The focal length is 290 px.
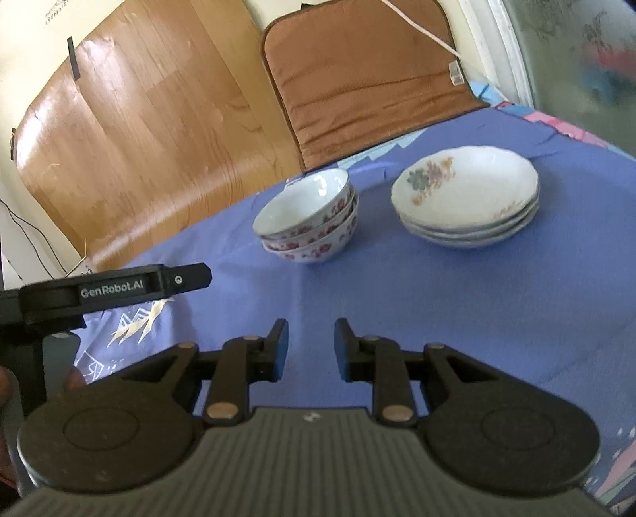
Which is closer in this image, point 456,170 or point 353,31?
point 456,170

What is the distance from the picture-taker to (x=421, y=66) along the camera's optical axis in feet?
1.504

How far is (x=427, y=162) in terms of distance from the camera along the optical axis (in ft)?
0.761

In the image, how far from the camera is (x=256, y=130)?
0.555 meters

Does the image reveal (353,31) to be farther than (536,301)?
Yes

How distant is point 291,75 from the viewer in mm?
484

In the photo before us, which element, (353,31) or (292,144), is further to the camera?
(292,144)

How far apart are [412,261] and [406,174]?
0.080 m

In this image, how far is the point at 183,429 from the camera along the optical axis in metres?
0.047

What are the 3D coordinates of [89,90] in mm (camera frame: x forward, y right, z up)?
(471, -515, 388)

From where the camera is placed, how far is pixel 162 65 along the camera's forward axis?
0.465 meters

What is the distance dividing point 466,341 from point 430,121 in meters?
0.400

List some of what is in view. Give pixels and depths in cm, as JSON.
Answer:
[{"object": "stacked bowls", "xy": [308, 223], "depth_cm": 21.2}, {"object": "blue cloth", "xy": [437, 318], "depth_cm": 15.4}]

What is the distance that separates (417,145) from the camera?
348 millimetres

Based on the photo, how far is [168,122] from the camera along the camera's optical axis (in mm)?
537

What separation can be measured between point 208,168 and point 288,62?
277 millimetres

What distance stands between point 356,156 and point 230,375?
408 mm

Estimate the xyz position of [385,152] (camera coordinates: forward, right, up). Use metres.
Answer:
(0.379, 0.104, 0.139)
